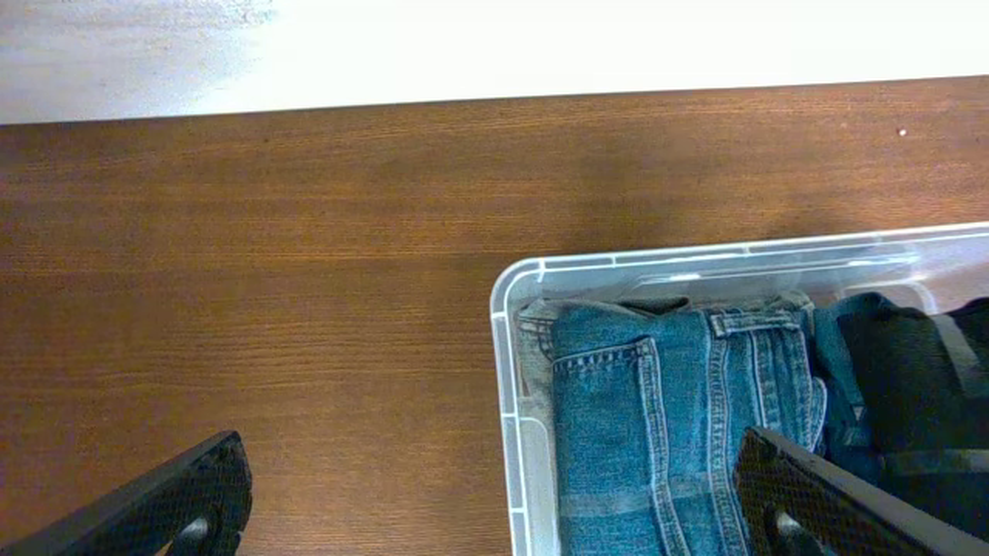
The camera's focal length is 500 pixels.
Q1. Which way should the end effector shift to line up with the black garment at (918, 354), left or right?
Options: right | left
A1. right

Q2. Tool tip moves 0.1 m along its heading. Still short of the black garment afterwards?
Options: Yes | No
A2. Yes

